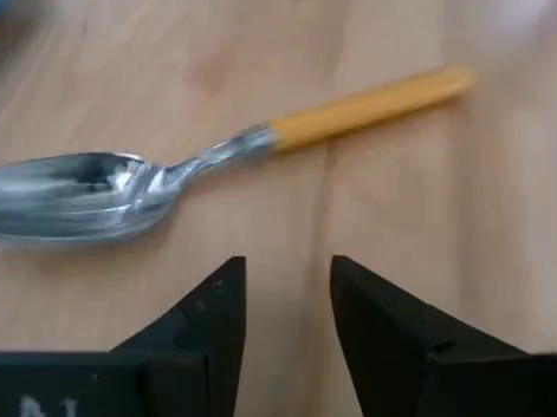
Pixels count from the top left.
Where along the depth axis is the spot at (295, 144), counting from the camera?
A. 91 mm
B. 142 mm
B
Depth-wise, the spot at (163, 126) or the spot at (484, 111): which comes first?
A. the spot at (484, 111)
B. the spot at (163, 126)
B
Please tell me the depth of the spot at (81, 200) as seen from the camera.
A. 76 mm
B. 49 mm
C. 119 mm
C
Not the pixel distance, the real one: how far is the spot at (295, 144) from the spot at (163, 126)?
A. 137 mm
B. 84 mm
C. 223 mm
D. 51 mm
D
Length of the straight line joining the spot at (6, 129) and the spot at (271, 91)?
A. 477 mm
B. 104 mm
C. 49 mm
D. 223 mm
B
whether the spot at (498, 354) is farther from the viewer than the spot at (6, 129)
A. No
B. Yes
A
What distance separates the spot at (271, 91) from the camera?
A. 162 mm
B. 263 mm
A
